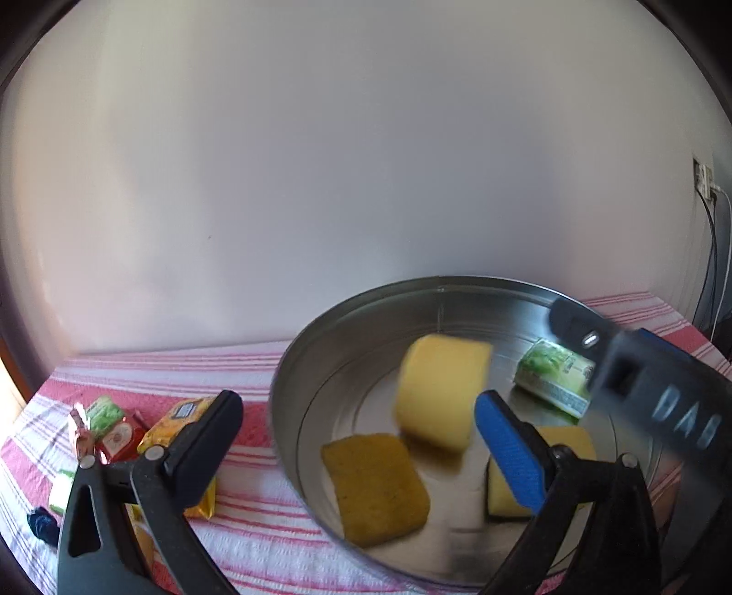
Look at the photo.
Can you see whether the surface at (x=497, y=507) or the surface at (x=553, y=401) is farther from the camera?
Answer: the surface at (x=553, y=401)
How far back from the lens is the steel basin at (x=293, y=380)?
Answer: about 18.7 cm
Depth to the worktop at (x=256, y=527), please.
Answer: about 13.1 cm
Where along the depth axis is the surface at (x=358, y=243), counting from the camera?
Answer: about 28.2 cm
